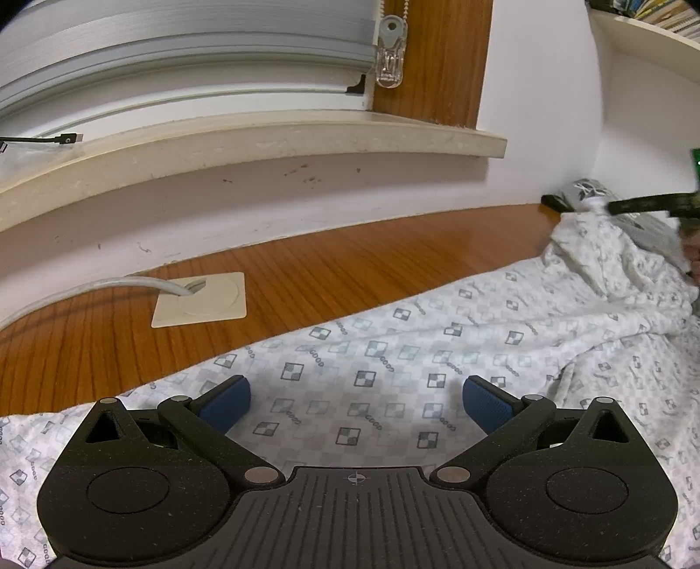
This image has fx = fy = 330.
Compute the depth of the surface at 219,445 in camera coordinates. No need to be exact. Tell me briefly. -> 7 centimeters or so.
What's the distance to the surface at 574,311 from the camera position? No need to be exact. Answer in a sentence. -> It's about 22 centimeters away.
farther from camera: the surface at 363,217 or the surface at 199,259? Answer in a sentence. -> The surface at 363,217 is further away.
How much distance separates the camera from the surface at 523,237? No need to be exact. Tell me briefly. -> Maybe 38 centimeters.
